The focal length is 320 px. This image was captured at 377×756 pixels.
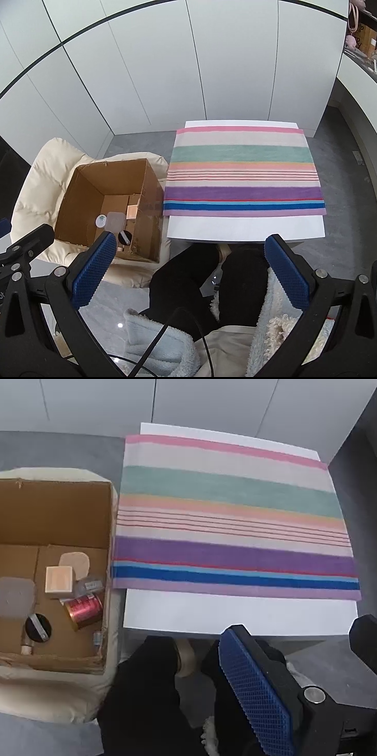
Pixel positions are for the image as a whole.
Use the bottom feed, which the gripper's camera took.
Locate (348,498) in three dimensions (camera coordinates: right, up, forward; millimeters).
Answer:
(857, 324, 1480)

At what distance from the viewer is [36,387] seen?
1.023 metres

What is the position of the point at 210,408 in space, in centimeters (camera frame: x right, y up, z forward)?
(12.1, 63.1, 117.7)

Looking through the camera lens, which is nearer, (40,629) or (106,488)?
(106,488)

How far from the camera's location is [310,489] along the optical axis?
2.625 ft

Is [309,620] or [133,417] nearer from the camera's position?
[309,620]

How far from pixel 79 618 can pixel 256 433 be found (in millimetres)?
1132

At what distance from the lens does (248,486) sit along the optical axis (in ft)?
2.475

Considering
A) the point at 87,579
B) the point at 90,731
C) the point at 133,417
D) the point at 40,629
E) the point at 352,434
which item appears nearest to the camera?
the point at 40,629

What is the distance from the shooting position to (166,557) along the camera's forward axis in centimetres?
63.1

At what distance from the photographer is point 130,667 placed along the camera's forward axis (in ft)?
1.931

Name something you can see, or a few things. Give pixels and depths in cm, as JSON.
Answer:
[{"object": "beige cube box", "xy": [59, 580], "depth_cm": 53.5}, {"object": "white table", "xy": [237, 613], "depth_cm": 61.8}, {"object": "grey square lid", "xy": [14, 596], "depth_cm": 53.2}, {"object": "red metallic roll", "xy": [83, 610], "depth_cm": 53.5}, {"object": "black round compact", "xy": [38, 629], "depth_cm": 52.0}, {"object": "striped cloth", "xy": [232, 523], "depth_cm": 69.8}]

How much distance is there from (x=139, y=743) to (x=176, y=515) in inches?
17.91

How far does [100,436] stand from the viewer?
1311 mm

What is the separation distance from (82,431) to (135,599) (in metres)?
1.031

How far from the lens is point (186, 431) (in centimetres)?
79.1

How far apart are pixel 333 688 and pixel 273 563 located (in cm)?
73.1

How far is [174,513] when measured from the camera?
677mm
